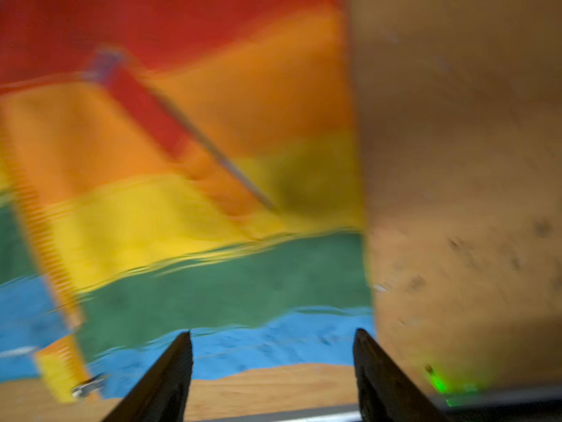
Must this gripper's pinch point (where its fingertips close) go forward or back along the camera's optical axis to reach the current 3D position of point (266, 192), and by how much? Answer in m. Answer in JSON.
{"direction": "forward", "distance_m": 0.059}

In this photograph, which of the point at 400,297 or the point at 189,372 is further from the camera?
the point at 400,297

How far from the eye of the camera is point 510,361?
0.20 metres

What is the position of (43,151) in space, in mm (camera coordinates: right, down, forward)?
(-149, -35, 135)

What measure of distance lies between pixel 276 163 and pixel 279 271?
0.07m

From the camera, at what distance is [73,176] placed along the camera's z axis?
0.458ft

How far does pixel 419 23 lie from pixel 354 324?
0.605 feet

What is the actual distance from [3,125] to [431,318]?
0.31m

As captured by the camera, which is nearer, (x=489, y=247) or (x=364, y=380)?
(x=364, y=380)

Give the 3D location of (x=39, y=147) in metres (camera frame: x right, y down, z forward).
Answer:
(-0.151, -0.037, 0.134)

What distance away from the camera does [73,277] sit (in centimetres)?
15.5

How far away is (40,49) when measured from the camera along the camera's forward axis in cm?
12.4

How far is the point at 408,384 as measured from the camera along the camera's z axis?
7.1 centimetres

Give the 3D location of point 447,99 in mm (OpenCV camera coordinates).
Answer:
(101, -63, 153)

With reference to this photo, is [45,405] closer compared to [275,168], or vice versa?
[275,168]

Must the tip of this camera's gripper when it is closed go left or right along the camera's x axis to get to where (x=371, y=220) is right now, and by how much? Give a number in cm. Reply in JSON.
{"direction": "right", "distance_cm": 6.7}

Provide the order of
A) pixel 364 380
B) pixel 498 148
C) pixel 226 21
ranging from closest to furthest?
pixel 364 380, pixel 226 21, pixel 498 148

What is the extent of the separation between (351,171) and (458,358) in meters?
0.16

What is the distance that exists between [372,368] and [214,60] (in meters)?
0.15

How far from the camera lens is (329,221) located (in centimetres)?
16.2

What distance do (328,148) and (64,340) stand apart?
23.2 cm

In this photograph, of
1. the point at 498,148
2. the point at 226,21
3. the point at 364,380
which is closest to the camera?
the point at 364,380

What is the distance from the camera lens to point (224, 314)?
0.555 feet

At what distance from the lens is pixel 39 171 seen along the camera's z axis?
0.451 ft

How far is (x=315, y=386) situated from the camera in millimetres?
191

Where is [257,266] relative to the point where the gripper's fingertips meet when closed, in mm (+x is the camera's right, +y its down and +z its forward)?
(-10, -14, 69)

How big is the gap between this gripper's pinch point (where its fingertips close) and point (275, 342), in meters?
0.09
